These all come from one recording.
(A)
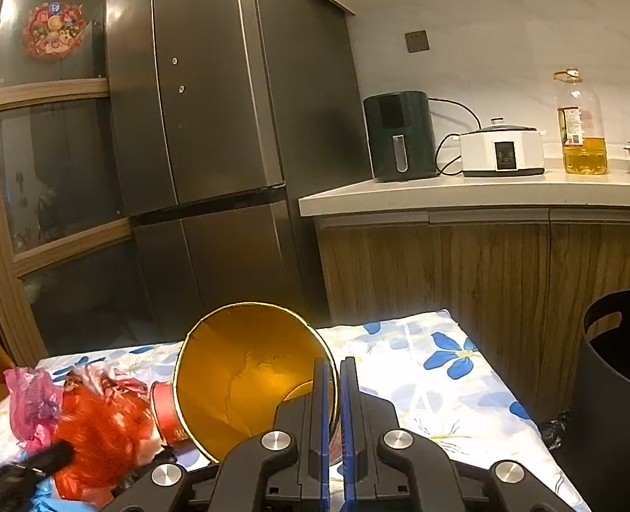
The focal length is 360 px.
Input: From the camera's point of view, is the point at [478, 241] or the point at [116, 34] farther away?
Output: the point at [116, 34]
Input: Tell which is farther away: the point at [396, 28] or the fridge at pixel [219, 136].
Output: the point at [396, 28]
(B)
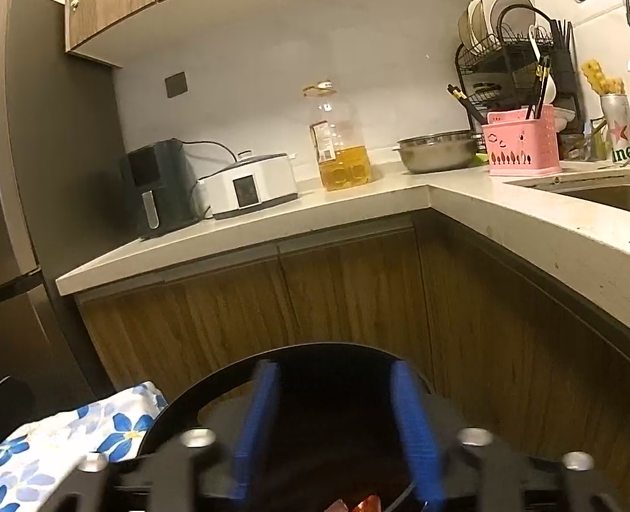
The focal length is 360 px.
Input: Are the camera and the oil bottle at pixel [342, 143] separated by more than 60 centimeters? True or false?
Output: true
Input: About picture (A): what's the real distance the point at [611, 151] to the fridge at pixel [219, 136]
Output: 131.3 centimeters
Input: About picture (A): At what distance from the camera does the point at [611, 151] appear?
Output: 91.7 centimeters
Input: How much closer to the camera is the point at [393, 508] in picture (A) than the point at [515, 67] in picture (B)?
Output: 78.2 centimeters
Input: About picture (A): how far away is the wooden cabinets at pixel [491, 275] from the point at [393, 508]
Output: 82.1 centimeters
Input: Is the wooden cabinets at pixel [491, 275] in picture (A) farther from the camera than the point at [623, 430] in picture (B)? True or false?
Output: true
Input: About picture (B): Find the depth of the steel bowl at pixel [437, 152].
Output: 98.0 centimeters
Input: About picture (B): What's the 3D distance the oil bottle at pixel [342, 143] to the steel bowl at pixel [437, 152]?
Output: 28.2 centimeters
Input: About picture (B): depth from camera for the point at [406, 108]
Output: 117.8 centimeters
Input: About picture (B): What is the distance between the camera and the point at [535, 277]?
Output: 34.2 centimeters
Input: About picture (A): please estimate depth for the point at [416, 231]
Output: 84.9 centimeters
